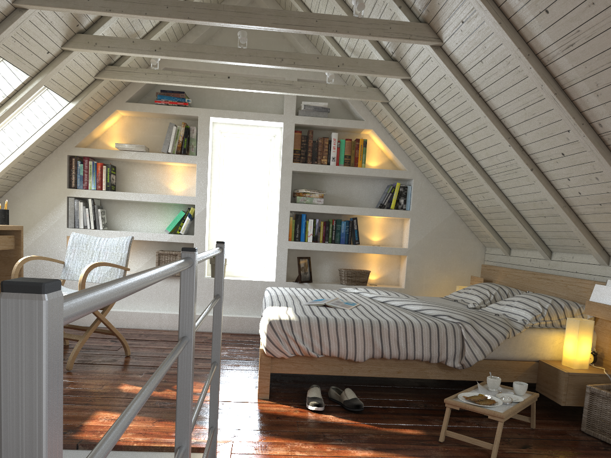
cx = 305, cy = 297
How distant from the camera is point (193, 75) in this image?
147 inches

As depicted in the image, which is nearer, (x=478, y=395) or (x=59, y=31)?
(x=478, y=395)

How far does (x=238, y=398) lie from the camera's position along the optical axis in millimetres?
2733

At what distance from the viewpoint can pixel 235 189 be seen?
473cm

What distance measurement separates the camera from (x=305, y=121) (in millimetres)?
4353

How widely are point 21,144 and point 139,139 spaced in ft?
3.20

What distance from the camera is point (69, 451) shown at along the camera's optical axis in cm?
207

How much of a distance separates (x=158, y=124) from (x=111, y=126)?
0.39 meters

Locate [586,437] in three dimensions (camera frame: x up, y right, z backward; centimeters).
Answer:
(-66, 133, -247)

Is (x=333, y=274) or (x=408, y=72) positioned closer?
(x=408, y=72)

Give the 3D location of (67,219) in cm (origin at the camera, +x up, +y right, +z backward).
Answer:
(64, -196, -431)

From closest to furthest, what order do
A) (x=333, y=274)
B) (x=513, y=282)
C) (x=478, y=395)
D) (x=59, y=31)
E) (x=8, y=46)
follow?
(x=478, y=395), (x=8, y=46), (x=59, y=31), (x=513, y=282), (x=333, y=274)

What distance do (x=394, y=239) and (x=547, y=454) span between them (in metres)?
2.78

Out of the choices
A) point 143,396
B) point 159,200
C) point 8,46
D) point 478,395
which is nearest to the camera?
point 143,396

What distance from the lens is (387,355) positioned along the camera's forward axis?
271cm

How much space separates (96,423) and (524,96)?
244 centimetres

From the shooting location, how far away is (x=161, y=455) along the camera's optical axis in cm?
210

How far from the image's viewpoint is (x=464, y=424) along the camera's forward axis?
2530mm

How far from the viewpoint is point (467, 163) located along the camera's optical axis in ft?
11.3

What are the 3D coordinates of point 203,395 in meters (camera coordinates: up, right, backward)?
(-0.29, -0.30, -1.54)

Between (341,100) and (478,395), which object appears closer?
(478,395)

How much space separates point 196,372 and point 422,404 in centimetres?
135

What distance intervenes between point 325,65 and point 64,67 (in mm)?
1648
